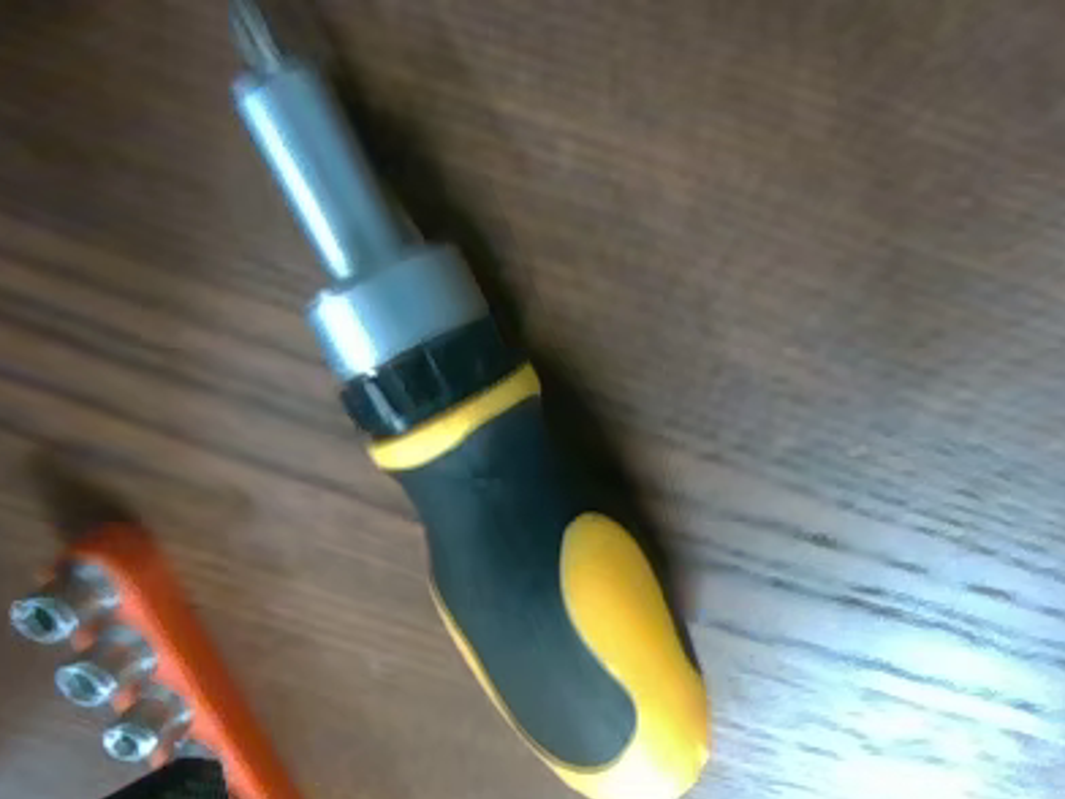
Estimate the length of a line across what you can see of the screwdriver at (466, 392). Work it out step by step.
Real size ≈ 2.3 cm
Edge pixels: (368, 452), (522, 359)
Apparent size = √((522 - 368)² + (452 - 359)²) = 180 px
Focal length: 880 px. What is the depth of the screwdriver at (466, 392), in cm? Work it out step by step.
Depth = focal length × real size / apparent size = 880 × 2.3 / 180 = 11.2 cm
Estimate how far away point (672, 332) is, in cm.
12.8
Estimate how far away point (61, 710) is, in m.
0.17
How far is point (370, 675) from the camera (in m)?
0.16
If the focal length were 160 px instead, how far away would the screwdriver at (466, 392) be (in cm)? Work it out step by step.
Depth = focal length × real size / apparent size = 160 × 2.3 / 180 = 2.0 cm
